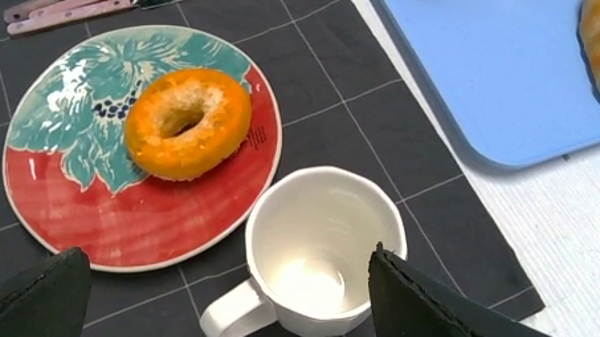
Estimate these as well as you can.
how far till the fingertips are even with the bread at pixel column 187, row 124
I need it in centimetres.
21.5 centimetres

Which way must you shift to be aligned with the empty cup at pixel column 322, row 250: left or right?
right

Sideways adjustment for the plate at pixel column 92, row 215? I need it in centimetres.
11.5 centimetres left

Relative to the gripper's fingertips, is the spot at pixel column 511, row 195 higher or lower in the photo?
higher

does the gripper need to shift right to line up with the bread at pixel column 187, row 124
no

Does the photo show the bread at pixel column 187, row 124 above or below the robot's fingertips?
above

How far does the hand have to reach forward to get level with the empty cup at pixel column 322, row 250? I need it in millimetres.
112 millimetres

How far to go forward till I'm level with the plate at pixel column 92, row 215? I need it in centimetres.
16.0 centimetres

